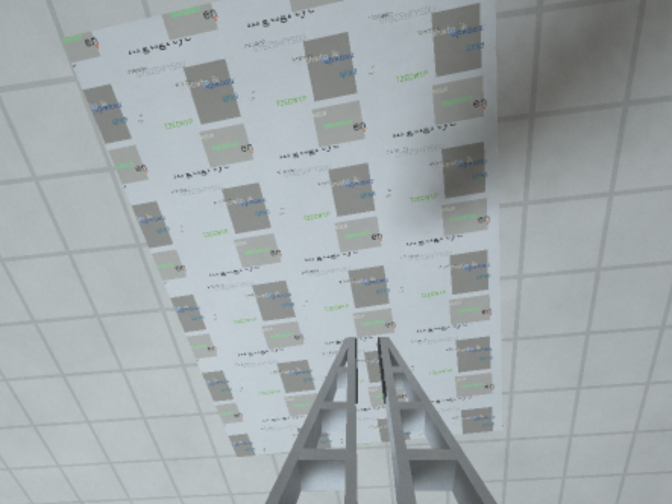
(1) Find the distance between the surface at (302,263) and the camera. Report lengths in centimeters.
Solution: 19.3 centimetres
(2) Let me know the depth of the surface at (631,3). Report lengths in centimeters.
Solution: 13.4 centimetres
(3) Between the surface at (91,434) and the surface at (75,78), which is further from where the shot was taken?
Solution: the surface at (91,434)
(4) Along the viewing direction, how far away is the surface at (587,164) in centimeters?
Solution: 16.1 centimetres
(5) What distance separates the surface at (351,116) from the camera in centimeters?
Solution: 16.0 centimetres
(6) What depth does the camera see the surface at (228,75) at in centimeters?
Solution: 15.7 centimetres
